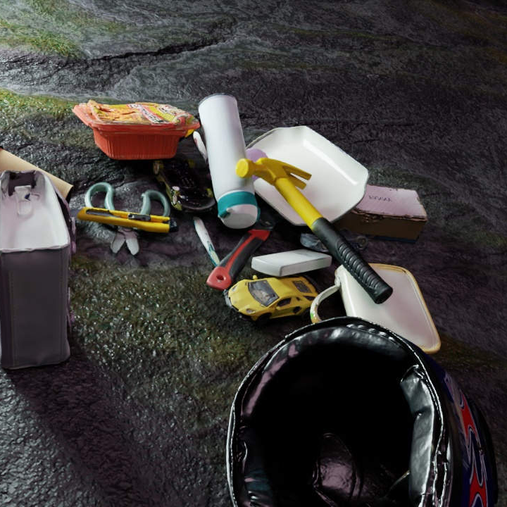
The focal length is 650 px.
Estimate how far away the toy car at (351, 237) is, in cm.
104.6
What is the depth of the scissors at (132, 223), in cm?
100.5
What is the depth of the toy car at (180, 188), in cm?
107.0
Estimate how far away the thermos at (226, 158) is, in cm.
105.3
